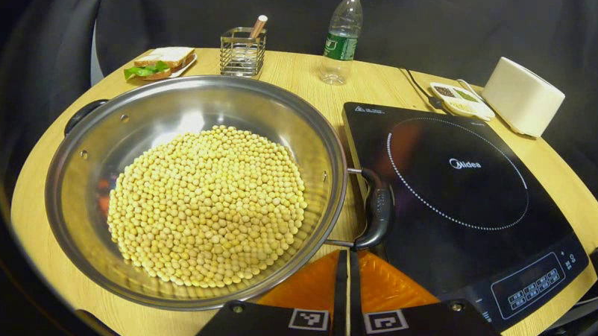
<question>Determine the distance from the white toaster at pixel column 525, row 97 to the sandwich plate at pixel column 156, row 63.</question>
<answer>Estimated: 834 mm.</answer>
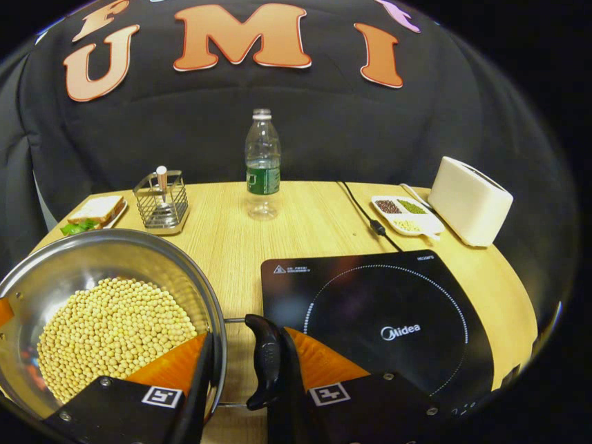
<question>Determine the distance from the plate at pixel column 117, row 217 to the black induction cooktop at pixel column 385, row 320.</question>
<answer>Estimated: 531 mm.</answer>
